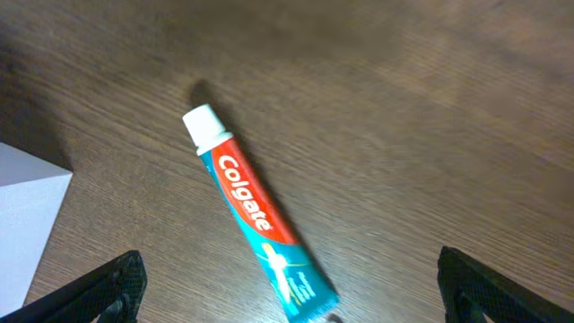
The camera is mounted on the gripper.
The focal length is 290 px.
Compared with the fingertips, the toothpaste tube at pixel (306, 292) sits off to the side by 1.3 centimeters to the right.
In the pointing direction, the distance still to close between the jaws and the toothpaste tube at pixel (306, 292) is 5.3 centimeters.
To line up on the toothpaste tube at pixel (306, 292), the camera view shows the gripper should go down.
